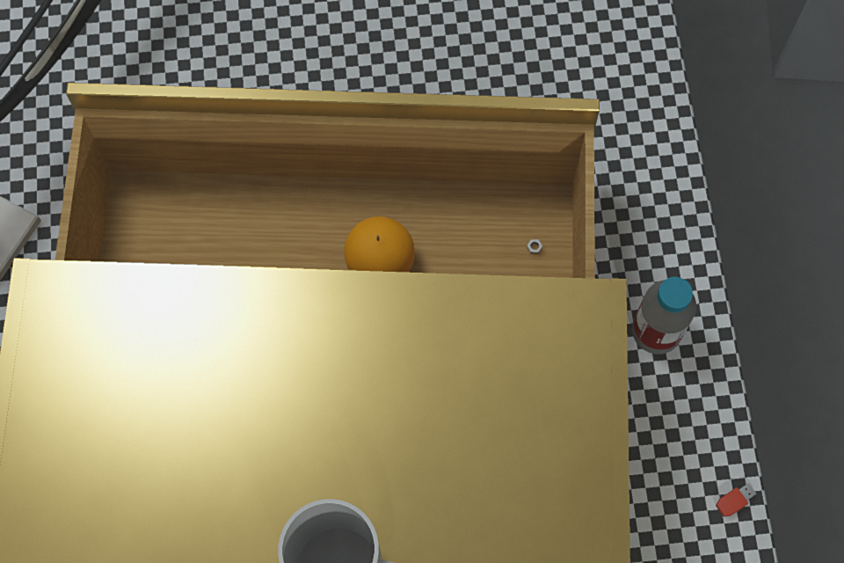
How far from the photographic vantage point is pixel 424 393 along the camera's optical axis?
1.143 m

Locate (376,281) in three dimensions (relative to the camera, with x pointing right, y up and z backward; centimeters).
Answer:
(-3.8, 0.0, -117.6)

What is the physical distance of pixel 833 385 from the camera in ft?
7.040

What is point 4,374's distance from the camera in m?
1.150

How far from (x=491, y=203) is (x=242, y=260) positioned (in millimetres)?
252

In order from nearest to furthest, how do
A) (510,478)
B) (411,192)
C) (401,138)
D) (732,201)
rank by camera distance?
(510,478) < (401,138) < (411,192) < (732,201)

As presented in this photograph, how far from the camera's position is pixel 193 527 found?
1.106 meters

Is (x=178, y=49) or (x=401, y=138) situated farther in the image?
(x=178, y=49)

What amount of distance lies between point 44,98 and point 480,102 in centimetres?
48.4

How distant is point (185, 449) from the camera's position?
1.128 meters

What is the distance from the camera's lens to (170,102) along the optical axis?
1264 millimetres

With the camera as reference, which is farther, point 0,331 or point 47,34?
point 47,34

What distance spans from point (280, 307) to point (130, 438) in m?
0.163

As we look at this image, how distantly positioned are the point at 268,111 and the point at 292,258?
0.159 m

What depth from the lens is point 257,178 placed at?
1.388 meters

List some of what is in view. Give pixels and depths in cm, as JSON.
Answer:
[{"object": "plug", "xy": [735, 500], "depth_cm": 128.3}]

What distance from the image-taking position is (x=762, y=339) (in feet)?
7.124

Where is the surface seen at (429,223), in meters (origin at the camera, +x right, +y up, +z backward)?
(0.007, 0.057, -1.371)
